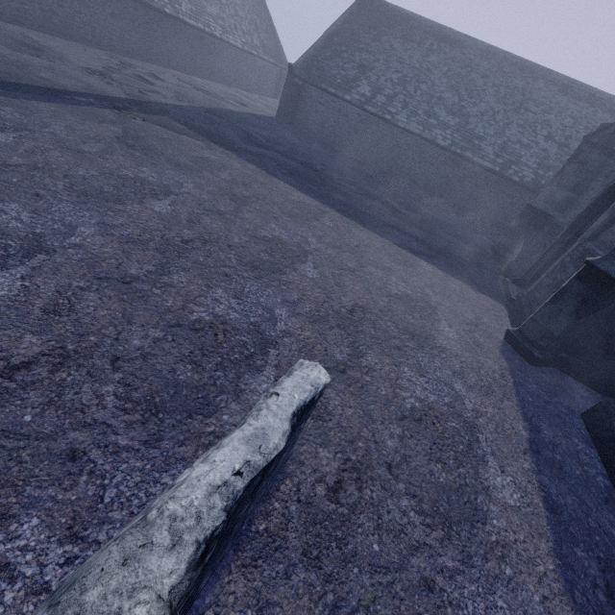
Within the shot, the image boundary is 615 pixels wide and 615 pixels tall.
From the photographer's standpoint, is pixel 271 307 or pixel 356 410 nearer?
pixel 356 410

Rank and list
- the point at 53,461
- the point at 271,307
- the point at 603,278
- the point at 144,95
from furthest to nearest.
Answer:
the point at 144,95 > the point at 603,278 > the point at 271,307 > the point at 53,461

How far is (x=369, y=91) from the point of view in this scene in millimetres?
20094

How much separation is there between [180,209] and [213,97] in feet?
55.7

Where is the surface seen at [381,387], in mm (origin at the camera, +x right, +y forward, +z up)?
(1096, 4586, -1197)

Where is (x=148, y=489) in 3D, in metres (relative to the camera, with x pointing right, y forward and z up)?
(-1.34, 2.59, -1.53)

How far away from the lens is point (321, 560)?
2650mm

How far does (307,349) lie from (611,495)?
5.09 m

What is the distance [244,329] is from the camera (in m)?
4.47

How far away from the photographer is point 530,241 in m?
11.9

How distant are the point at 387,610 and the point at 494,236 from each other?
62.7ft

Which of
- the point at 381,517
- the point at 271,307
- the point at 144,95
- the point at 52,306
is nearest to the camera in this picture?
the point at 381,517

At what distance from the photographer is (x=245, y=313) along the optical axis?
474 centimetres

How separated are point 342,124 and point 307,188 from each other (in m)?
12.7

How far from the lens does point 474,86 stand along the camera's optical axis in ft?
65.4

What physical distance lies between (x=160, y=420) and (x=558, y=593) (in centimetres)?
447

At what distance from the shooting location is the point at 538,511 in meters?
3.91

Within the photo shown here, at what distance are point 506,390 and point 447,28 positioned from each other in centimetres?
2682

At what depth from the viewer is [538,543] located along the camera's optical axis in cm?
356

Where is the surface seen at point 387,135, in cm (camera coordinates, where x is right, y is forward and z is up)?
(521, 1995, 1119)

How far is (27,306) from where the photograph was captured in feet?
11.4

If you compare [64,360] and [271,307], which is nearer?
[64,360]

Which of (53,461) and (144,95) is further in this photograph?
(144,95)
